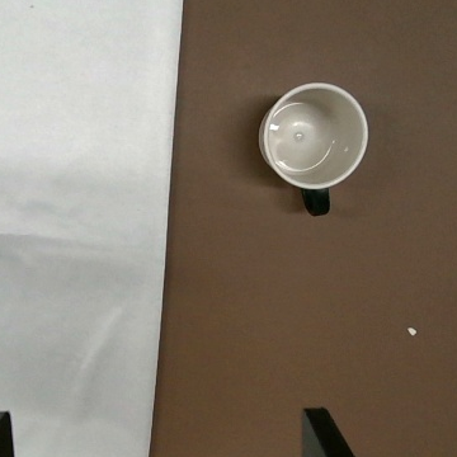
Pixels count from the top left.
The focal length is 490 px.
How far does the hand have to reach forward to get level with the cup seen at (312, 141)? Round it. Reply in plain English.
Ignoring sideways offset, the cup seen at (312, 141) is ahead of the fingertips along the gripper's pointing direction by 38 cm.
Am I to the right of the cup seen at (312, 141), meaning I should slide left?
no
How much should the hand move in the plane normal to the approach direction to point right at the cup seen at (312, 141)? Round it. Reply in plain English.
The in-plane displacement from the gripper axis to the cup seen at (312, 141) amounts to 15 cm to the right and 12 cm up.
